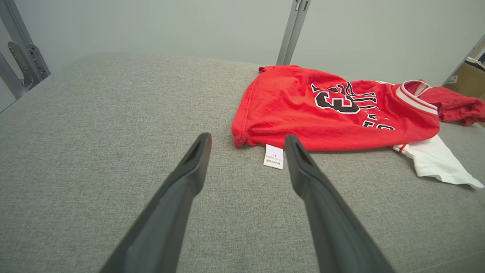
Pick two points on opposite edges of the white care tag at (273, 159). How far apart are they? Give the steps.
Real size: about 2.8 cm
Edges: (272, 167), (275, 146)
Size in pixels = sqrt((275 - 272)^2 + (167 - 146)^2) = 21 px
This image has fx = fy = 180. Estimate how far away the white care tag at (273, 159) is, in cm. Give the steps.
Depth = focal length * real size / size in pixels = 180 * 2.8 / 21 = 24.0 cm
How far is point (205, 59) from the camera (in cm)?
43.9
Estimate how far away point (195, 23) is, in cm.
66.2
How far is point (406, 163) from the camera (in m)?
0.27
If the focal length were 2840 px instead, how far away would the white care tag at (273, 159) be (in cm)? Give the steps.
Depth = focal length * real size / size in pixels = 2840 * 2.8 / 21 = 378.7 cm
